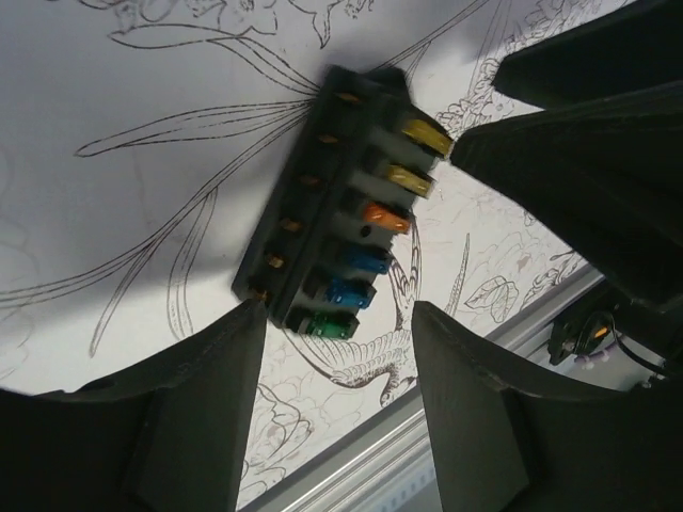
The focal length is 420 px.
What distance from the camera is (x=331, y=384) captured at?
0.773 ft

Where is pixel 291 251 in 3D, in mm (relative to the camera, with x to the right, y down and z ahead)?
(-18, -2, 148)

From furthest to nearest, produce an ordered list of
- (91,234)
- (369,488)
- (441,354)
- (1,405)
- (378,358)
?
(369,488) → (378,358) → (91,234) → (441,354) → (1,405)

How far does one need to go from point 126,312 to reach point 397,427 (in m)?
0.226

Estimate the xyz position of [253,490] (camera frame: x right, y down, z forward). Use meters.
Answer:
(-0.052, 0.137, 0.245)

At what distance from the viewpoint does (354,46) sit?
14.5 centimetres

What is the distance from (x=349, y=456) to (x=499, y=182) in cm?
22.8

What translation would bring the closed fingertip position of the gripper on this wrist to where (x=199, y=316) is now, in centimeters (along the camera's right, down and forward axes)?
(-5.0, 0.5, 1.4)

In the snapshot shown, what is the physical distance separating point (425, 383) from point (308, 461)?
181 millimetres

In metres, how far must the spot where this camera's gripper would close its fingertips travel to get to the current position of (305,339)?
0.061

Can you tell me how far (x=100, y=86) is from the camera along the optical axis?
0.111 m

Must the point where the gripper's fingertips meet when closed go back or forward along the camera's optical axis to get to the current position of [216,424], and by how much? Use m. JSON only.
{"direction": "back", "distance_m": 0.056}

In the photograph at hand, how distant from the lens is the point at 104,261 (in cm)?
13.4

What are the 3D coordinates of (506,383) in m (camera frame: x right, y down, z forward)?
(0.029, 0.022, 0.073)

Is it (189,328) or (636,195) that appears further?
(189,328)

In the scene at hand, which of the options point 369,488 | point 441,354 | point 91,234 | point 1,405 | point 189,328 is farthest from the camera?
point 369,488

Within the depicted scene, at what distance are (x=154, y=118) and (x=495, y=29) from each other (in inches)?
5.65

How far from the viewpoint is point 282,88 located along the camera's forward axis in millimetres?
138

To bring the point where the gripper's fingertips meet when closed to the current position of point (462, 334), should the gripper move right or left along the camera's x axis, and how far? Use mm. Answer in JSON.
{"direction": "right", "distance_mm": 37}

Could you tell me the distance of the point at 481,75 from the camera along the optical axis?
0.184 meters

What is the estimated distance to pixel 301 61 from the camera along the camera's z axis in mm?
137

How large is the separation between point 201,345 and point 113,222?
2.28 inches

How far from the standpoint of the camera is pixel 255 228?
0.159 m

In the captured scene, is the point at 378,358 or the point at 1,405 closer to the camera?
the point at 1,405

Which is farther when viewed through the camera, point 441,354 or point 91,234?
point 91,234

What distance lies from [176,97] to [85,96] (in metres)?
0.023

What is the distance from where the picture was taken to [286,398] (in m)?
0.219
